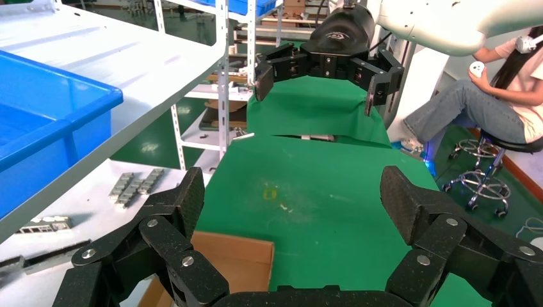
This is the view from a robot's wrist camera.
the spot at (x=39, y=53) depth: 53 centimetres.
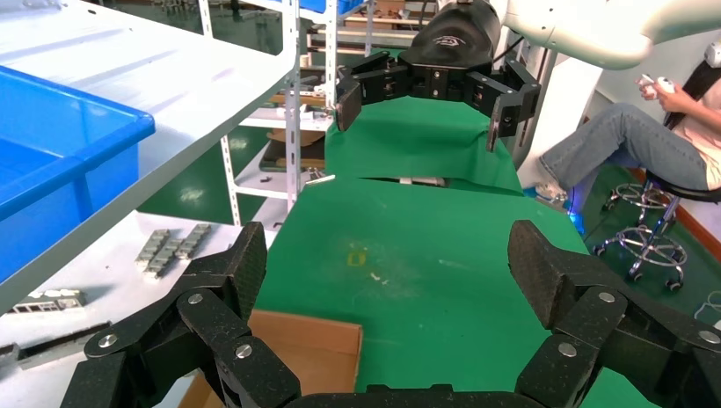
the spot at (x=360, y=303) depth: 62 centimetres.
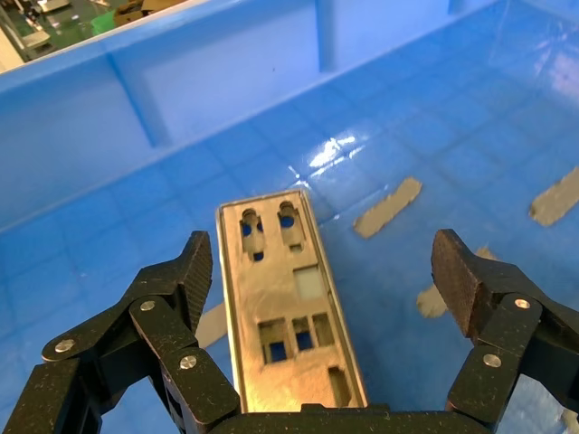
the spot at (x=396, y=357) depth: 19 centimetres.
